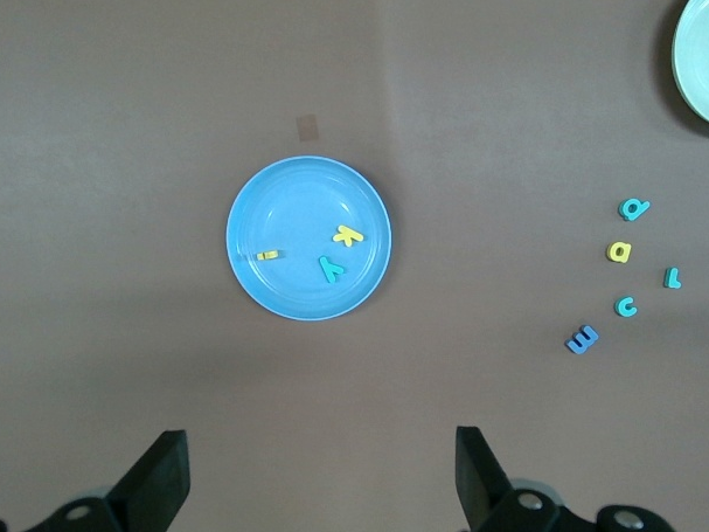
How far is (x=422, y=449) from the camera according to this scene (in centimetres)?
60.4

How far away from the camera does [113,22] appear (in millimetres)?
527

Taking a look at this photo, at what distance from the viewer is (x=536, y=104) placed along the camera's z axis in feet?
1.793

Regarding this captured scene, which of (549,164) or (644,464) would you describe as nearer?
(549,164)

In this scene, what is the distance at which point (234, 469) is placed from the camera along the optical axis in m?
0.605

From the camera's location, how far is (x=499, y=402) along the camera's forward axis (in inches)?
23.48

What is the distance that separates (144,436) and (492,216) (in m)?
0.537

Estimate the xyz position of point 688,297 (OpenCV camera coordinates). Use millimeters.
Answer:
(431, 41, 580)

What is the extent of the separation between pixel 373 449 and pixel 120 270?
0.401m

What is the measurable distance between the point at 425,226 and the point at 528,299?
16.4 centimetres

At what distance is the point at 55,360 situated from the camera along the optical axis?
1.908 ft

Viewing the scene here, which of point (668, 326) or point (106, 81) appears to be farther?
point (668, 326)

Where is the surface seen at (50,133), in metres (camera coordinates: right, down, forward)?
(-0.369, -0.160, 0.543)

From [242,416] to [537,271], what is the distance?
0.427m

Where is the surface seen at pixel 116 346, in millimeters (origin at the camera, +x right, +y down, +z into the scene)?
(-308, 104, 580)

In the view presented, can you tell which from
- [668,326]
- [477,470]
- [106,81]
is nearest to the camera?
[477,470]

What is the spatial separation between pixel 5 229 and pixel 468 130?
0.587 meters

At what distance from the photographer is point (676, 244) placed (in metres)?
0.571

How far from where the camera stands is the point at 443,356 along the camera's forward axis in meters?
0.587

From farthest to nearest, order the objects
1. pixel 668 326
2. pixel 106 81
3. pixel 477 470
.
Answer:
1. pixel 668 326
2. pixel 106 81
3. pixel 477 470

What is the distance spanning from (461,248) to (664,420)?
0.362 metres

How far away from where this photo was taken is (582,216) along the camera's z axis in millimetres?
566

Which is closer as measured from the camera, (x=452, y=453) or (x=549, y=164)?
(x=549, y=164)
